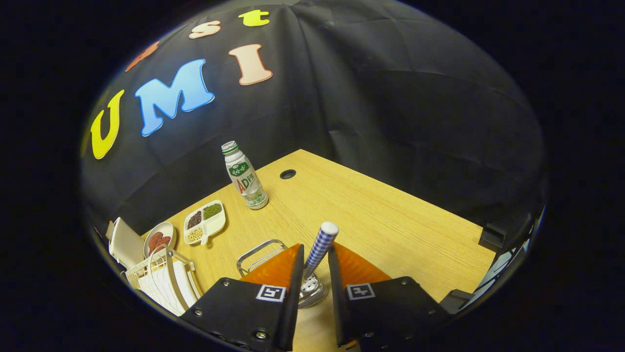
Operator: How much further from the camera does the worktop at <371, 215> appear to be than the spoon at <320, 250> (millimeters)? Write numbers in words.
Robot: One hundred ninety-seven millimetres
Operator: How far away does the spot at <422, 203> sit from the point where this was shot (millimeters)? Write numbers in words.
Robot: Two hundred eighty-four millimetres
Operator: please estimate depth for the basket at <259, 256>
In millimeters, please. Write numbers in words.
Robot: Two hundred sixty-two millimetres
